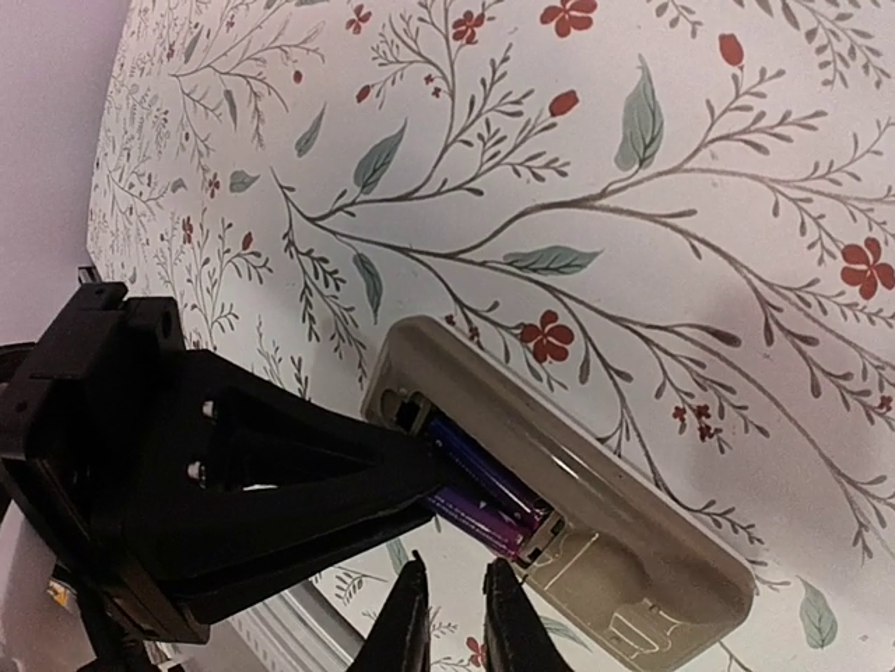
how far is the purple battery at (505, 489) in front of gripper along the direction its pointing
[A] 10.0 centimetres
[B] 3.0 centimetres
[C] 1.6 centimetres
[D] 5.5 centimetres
[B]

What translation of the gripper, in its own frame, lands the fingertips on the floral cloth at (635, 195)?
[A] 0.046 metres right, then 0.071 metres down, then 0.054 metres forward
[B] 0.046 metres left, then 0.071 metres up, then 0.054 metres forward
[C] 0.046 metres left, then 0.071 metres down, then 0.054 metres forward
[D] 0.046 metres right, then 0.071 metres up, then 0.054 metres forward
[D]

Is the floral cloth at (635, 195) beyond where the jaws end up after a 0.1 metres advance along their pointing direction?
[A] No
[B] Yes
[A]

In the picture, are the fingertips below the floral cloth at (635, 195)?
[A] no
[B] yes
[B]

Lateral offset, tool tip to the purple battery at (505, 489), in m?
0.014 metres right

